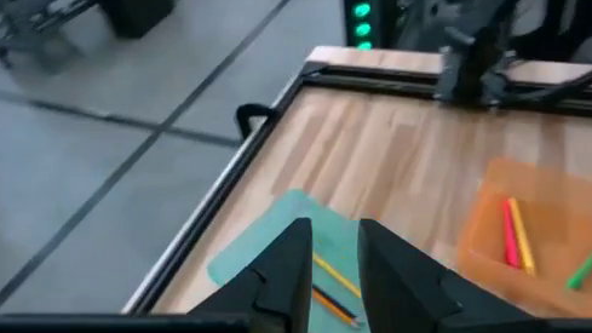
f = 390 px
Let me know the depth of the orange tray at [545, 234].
0.56 metres

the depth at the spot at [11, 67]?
3.36 metres

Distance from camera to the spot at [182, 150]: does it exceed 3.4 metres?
no

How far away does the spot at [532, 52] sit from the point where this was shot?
0.70 metres

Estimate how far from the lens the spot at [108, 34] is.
3.54 metres

